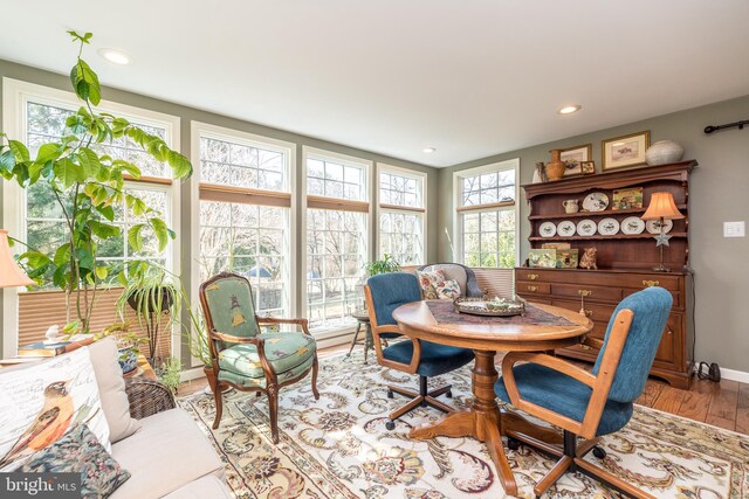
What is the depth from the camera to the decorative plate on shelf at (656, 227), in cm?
339.6
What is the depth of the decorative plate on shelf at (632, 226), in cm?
354.7
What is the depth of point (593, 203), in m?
3.787
